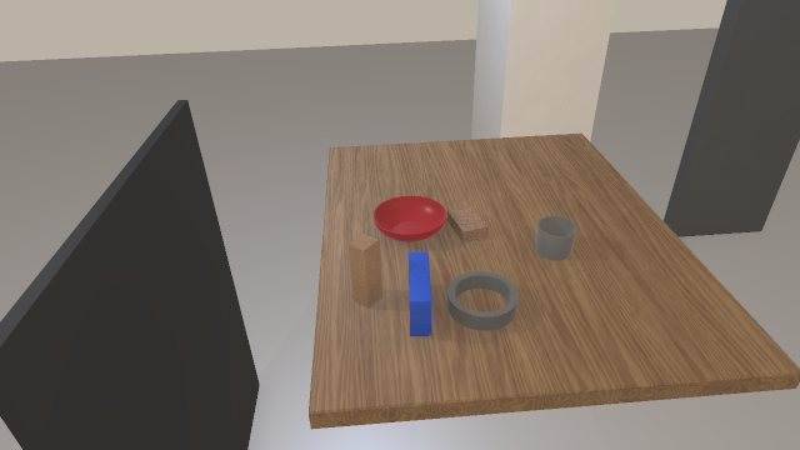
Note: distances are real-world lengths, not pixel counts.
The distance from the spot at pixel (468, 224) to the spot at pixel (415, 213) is 10.1 cm.
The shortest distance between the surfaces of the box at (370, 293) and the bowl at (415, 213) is 9.9 cm.
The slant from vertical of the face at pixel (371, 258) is 0°.
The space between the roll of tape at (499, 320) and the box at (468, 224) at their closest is 10.6 cm.
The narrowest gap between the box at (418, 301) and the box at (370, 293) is 3.7 cm.
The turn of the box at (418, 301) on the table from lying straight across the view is 90°.
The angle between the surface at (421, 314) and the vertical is 0°.
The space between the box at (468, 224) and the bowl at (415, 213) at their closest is 1.3 cm.
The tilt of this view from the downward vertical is 57°.
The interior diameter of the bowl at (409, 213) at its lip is 11.8 cm.
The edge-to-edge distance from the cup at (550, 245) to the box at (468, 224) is 7.6 cm.
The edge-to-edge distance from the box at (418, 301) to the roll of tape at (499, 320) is 2.4 cm.
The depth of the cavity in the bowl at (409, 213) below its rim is 3.3 cm.
